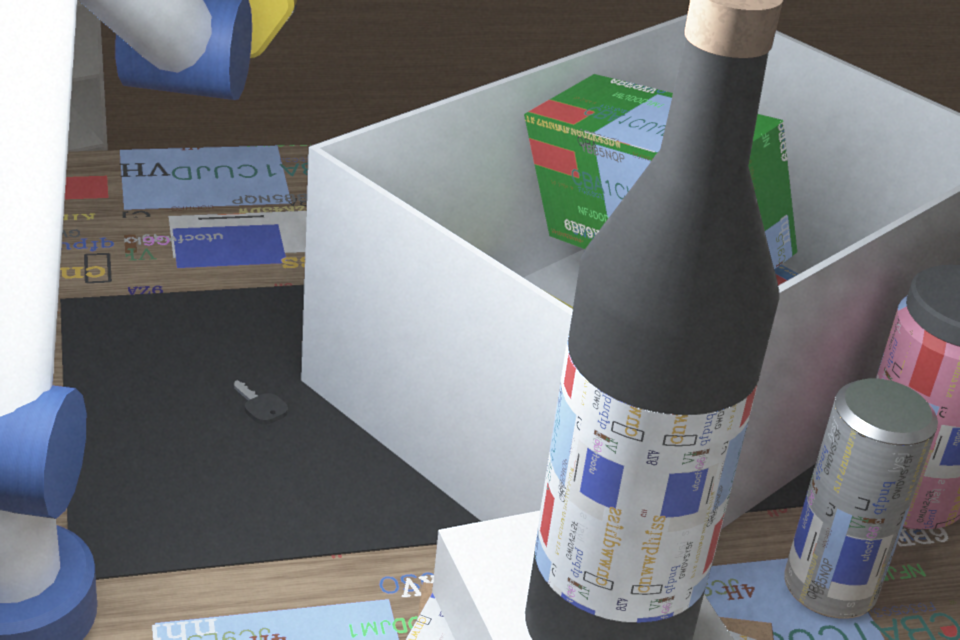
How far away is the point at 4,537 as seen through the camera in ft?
2.321

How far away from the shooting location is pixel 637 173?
2.996 ft

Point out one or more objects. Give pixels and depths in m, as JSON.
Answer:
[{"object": "can", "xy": [859, 496], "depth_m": 0.774}]

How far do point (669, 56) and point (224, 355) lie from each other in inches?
15.07

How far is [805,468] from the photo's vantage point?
36.51 inches

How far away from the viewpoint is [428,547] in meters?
0.844

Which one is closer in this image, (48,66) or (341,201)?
(48,66)

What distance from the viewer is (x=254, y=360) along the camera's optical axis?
0.967 meters

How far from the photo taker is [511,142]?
3.232 ft

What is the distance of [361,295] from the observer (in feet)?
2.860

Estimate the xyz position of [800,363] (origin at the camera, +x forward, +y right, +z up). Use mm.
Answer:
(843, 181, -25)

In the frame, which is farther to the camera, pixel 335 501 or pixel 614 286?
pixel 335 501

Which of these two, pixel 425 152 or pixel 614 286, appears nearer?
pixel 614 286

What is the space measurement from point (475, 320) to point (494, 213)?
0.221m

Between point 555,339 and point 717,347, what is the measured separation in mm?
227

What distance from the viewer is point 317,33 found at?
3.491m

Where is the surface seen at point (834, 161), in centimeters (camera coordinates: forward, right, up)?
(105.7, 25.2, 11.2)

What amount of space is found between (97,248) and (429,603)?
0.456 metres
